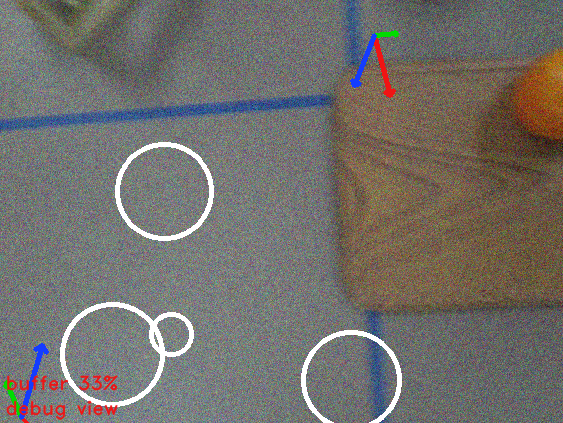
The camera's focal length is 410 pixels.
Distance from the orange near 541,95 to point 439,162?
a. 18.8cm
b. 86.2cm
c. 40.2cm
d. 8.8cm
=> d
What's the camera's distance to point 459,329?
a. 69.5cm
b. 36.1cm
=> b
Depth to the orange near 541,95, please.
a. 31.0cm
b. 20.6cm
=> a
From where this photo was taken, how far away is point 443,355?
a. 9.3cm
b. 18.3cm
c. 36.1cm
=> c
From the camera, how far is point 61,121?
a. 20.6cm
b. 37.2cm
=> b
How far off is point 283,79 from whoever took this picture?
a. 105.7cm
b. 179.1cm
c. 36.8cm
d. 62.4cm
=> c
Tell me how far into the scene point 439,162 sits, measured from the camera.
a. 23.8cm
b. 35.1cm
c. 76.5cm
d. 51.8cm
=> b
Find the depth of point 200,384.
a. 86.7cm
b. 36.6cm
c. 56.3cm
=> b
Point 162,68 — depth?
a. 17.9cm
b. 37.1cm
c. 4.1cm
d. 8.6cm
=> b
